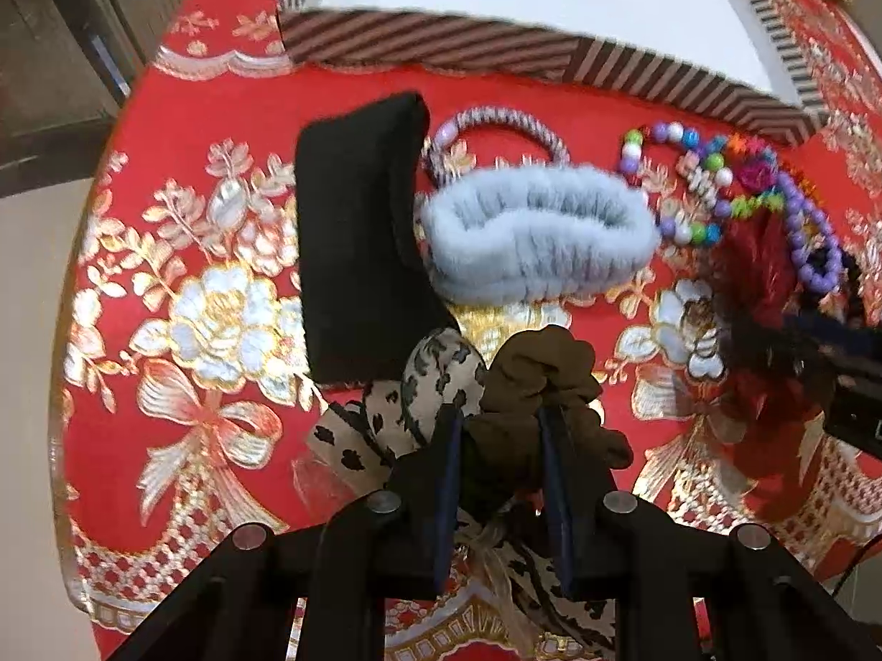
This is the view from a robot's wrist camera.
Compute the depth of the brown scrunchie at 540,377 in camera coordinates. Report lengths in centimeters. 12.0cm.
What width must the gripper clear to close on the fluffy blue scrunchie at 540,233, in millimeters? Somewhere near 50mm.
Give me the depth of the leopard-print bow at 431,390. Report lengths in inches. Somewhere near 4.6in.
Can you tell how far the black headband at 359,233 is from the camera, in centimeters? It's about 13.8cm away.
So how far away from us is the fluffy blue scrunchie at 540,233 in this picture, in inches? Roughly 5.5in.
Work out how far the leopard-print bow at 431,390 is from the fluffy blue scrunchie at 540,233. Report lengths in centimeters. Close to 6.1cm.
